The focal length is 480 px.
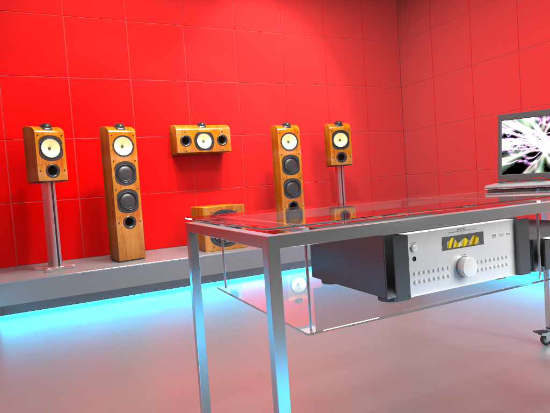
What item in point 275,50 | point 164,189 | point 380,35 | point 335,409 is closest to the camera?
point 335,409

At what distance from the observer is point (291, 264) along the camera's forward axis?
419 cm

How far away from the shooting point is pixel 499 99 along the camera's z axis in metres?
4.29

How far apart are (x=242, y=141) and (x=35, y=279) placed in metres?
2.23

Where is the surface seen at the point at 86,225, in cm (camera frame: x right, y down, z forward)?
(-158, 16, 400)

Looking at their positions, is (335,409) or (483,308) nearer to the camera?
(335,409)

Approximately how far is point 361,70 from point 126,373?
13.6 ft

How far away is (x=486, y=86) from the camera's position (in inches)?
174

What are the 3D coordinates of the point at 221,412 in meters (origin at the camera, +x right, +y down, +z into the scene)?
(-0.18, 0.70, 1.63)

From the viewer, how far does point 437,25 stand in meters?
4.88

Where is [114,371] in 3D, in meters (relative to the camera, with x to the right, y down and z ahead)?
(-0.70, 0.72, 2.08)

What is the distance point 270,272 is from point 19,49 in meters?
3.79

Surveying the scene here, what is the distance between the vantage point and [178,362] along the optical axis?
2.12m

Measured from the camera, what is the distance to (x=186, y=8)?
4341 millimetres

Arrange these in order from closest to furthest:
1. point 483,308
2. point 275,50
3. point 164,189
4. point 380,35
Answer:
point 483,308 < point 164,189 < point 275,50 < point 380,35

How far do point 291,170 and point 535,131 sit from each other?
8.46ft

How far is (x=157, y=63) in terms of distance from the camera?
167 inches

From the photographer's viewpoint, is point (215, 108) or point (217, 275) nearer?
point (217, 275)

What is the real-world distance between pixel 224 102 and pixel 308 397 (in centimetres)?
333

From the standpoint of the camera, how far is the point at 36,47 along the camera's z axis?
3.82 m

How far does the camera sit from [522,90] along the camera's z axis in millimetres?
4084

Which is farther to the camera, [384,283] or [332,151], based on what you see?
[332,151]

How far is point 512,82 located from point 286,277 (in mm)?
3640
